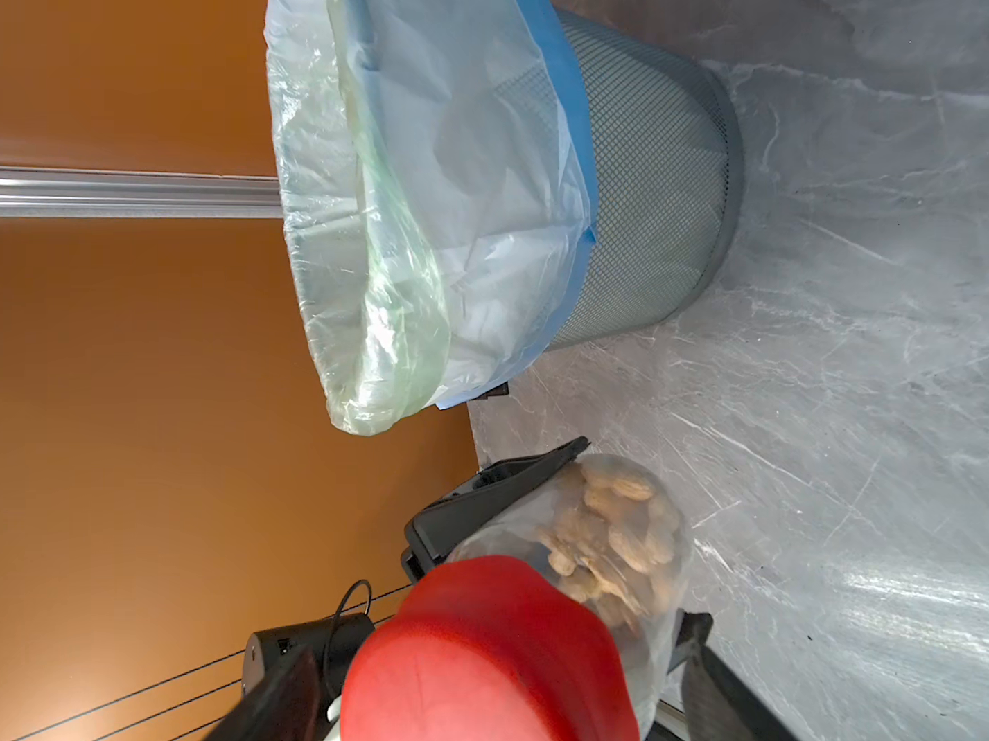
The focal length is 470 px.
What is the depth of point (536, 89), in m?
0.228
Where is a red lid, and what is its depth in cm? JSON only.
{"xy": [487, 711], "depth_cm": 9.5}
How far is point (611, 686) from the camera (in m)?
0.104
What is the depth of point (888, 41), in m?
0.259
